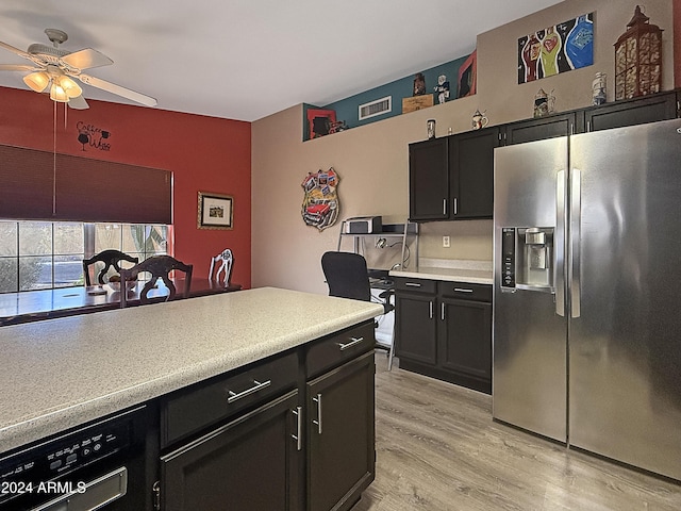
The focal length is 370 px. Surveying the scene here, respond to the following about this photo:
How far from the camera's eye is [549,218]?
7.10ft

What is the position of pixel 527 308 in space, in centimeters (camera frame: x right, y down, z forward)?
(115, 33, 226)

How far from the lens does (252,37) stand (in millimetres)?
3215

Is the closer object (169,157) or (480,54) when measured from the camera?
(480,54)

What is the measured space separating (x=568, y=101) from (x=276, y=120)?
12.3 feet

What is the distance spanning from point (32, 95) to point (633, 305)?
5.56 metres

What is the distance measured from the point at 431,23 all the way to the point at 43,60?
2.95 metres

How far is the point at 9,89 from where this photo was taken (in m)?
3.77

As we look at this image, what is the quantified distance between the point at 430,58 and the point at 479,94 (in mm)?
685

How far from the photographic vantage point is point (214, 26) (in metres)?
3.02

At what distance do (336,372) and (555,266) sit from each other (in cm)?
150

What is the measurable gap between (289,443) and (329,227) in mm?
3663

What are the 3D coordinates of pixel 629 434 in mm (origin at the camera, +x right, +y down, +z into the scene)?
(1515, 940, 1920)

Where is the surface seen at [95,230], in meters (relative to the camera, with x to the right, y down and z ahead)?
(-2.91, -0.30, 4.35)

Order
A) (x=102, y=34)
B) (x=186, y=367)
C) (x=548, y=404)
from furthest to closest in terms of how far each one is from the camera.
(x=102, y=34)
(x=548, y=404)
(x=186, y=367)

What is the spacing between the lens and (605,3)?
2.69 meters

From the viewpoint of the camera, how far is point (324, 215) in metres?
4.73

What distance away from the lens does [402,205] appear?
13.0 feet

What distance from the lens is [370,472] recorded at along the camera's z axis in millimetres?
1622

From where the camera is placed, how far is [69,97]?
2984 millimetres

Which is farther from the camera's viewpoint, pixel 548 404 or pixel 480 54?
pixel 480 54

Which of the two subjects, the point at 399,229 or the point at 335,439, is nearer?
the point at 335,439

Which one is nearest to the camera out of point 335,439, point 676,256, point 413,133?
point 335,439
